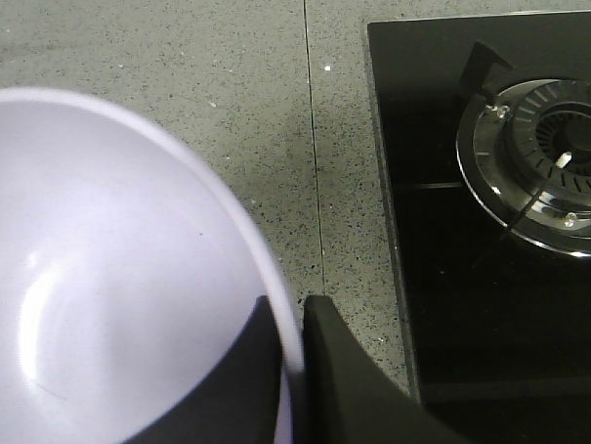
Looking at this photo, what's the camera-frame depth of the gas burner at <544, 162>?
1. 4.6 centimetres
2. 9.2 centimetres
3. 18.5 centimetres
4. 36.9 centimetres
4.

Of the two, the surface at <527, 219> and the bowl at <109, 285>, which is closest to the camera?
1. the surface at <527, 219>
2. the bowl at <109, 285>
2.

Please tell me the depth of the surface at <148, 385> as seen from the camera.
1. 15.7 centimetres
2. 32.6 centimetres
1.

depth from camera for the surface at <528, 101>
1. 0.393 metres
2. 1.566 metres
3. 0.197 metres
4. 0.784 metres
1.

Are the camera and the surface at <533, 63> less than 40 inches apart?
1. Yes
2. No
1.

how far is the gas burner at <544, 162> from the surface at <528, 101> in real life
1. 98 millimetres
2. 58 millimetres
2.

